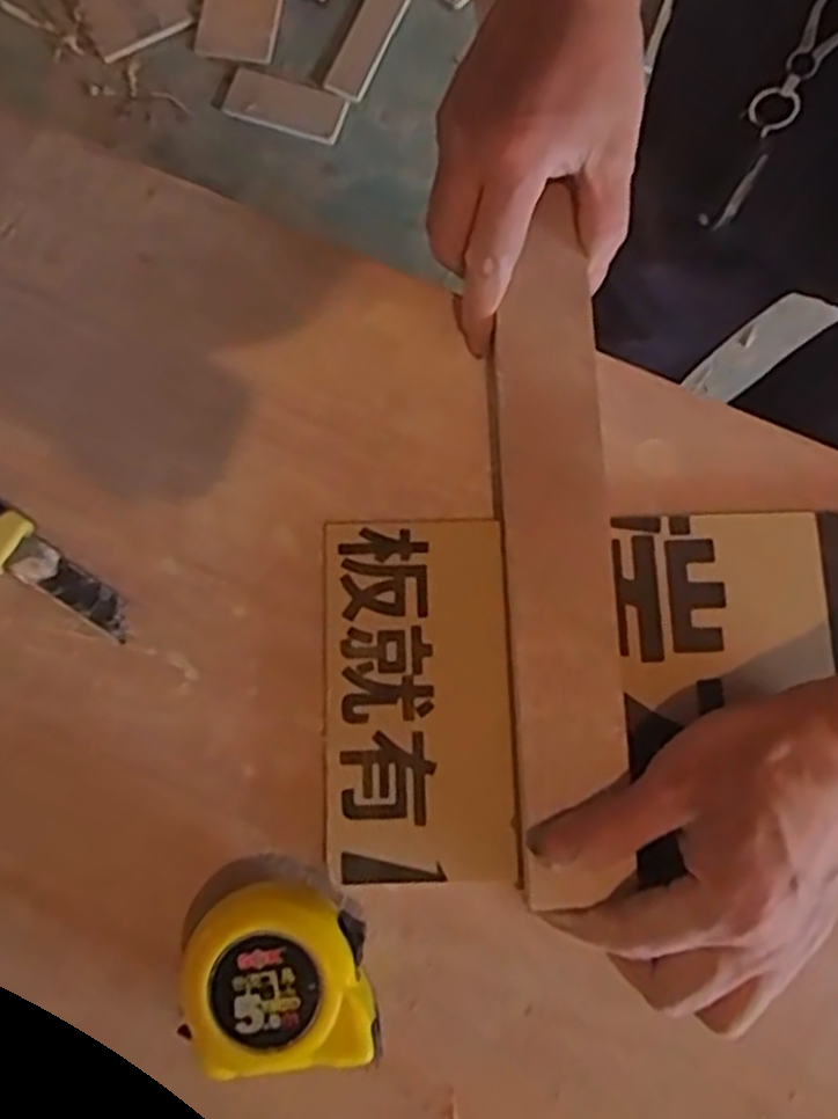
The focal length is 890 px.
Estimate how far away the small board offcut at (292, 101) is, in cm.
131.8
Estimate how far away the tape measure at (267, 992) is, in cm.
35.9
